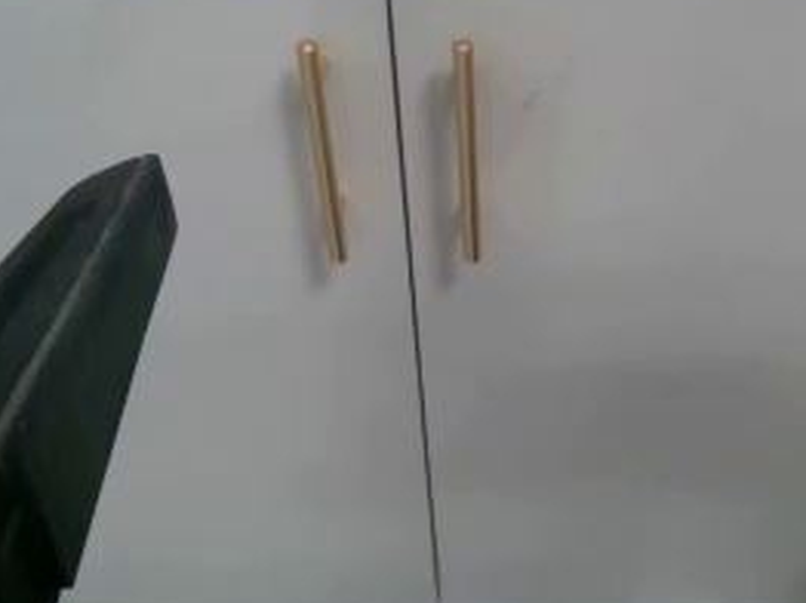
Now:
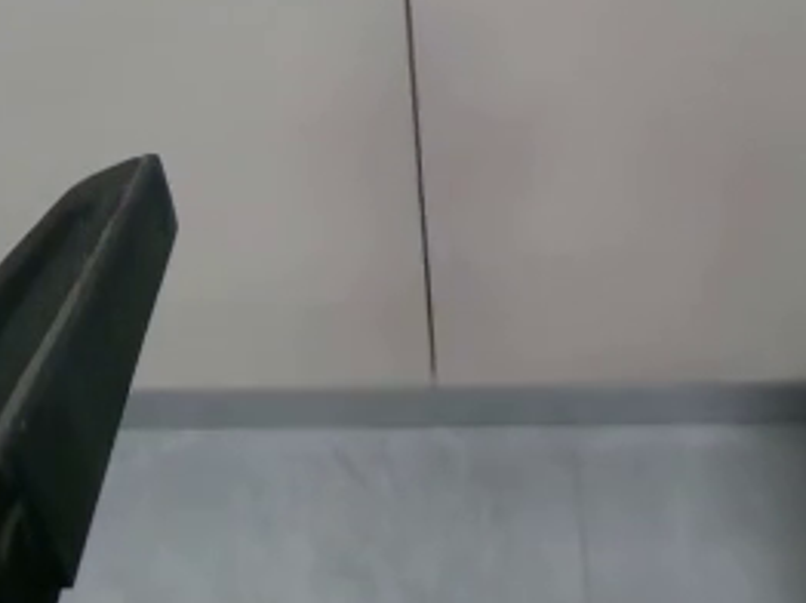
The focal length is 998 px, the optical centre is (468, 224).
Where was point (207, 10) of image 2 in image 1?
[235, 354]
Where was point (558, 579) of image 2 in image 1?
out of view
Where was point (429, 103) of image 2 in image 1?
[436, 418]
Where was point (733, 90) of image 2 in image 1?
[714, 409]
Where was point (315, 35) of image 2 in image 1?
[333, 372]
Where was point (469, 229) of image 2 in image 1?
[472, 505]
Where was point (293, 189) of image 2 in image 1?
[312, 478]
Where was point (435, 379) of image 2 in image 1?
out of view
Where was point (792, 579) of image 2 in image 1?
out of view
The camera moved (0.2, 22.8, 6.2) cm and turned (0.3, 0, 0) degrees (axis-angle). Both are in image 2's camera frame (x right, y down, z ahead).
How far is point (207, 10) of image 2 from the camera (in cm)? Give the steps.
Same point in image 1: (235, 354)
Lens distortion: small
Without the rotation = (235, 354) rotated by (-0.3, 0, 0) degrees = (235, 359)
Parallax in y = 359 - 10 = 349 px
Pixels from centre = 359 - 224 = 135 px
Depth = (focal length * move down - pixels from centre * move ahead) / parallax = (998 * 22.8 - 135 * 6.2) / 349 = (22754.4 - 837) / 349 = 21917.4 / 349 = 62.8 cm
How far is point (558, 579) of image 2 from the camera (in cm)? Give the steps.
Same point in image 1: out of view, so can't triangulate
Depth ≈ 83.9 cm
